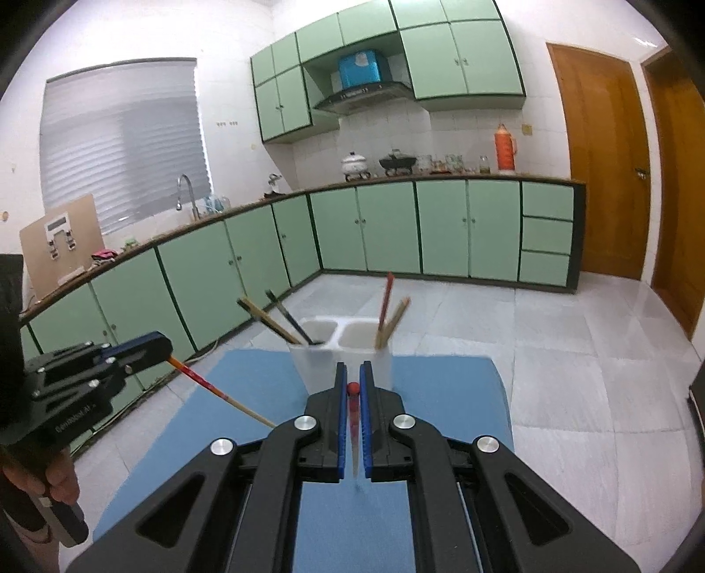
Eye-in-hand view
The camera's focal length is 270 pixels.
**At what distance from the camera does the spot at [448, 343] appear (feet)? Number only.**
4.2

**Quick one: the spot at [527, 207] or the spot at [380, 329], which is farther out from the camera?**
spot at [527, 207]

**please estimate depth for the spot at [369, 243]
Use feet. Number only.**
6.9

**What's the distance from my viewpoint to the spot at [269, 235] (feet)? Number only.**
6.1

